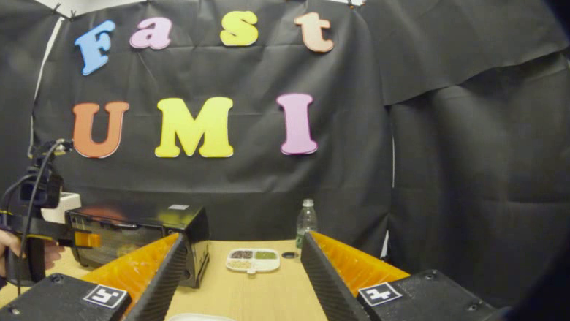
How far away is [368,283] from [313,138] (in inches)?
37.40

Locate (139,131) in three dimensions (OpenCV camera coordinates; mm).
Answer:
(-647, -140, 900)

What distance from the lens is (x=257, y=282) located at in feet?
1.702

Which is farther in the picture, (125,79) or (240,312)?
(125,79)

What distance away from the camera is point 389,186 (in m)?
0.969

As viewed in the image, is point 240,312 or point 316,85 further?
point 316,85

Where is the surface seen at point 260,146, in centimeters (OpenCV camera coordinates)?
(-10.3, -6.7, 99.4)

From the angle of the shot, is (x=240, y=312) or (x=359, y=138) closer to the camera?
(x=240, y=312)

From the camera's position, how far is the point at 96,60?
830 millimetres

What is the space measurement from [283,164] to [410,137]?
0.554 meters

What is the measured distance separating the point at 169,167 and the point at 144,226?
568mm

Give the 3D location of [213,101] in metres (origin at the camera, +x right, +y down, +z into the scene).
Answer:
(-0.319, -0.303, 0.990)

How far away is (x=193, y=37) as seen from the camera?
3.238 ft

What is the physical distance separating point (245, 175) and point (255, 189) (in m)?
0.077

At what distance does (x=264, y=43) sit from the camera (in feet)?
3.450

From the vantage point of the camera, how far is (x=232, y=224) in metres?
0.945

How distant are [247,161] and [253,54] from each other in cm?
59.7

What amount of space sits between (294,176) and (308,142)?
0.177 metres

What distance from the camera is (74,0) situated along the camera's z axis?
1.001 metres

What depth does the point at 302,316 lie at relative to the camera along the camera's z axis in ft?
1.227

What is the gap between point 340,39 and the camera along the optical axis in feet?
3.534
